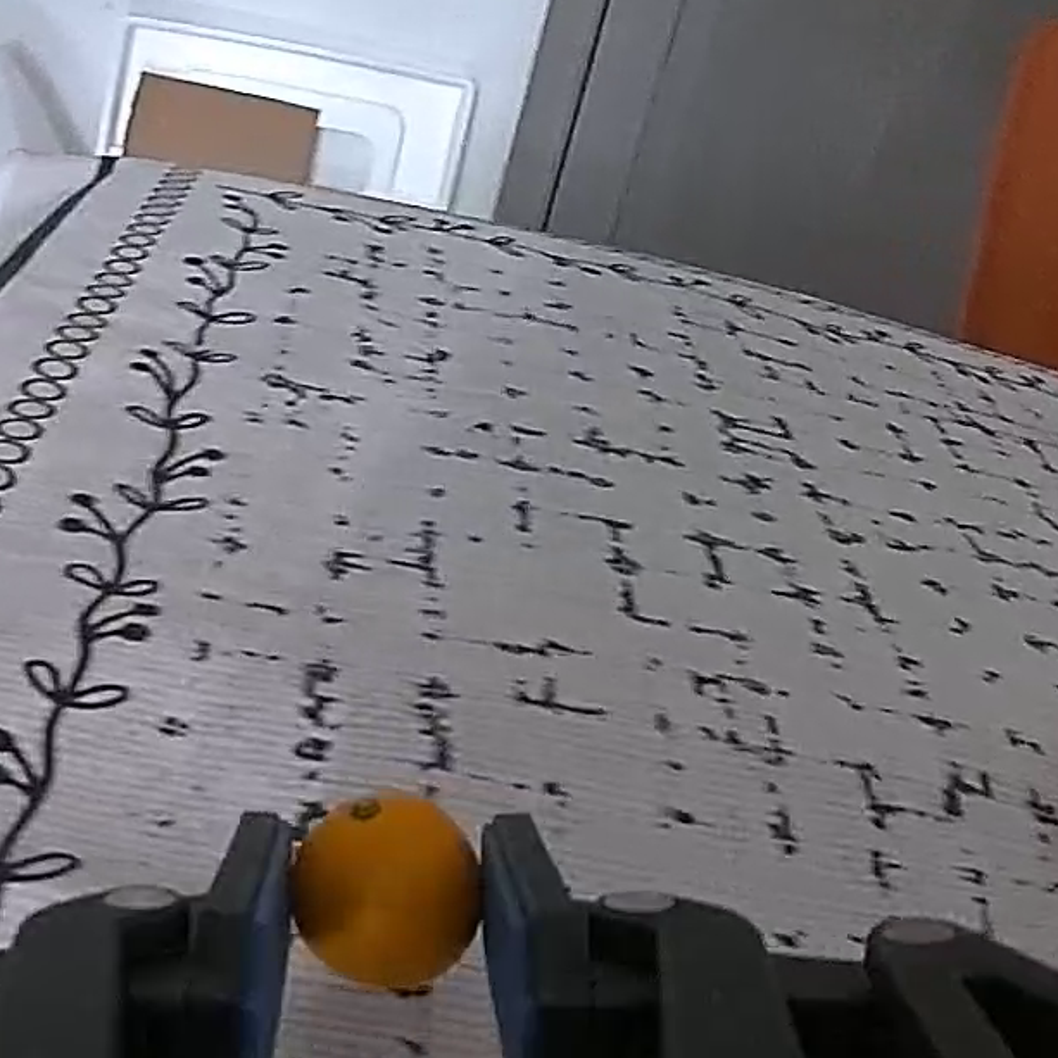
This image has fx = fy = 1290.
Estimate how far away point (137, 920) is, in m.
0.099
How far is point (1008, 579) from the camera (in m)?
0.324
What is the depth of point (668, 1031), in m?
0.083
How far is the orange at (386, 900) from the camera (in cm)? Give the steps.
True size ~ 2.1 cm
Edges: (386, 793), (386, 988)
Size in pixels = 988 - 793 = 195 px
Depth = focal length * true size / size in pixels = 1290 * 2.1 / 195 = 13.9 cm
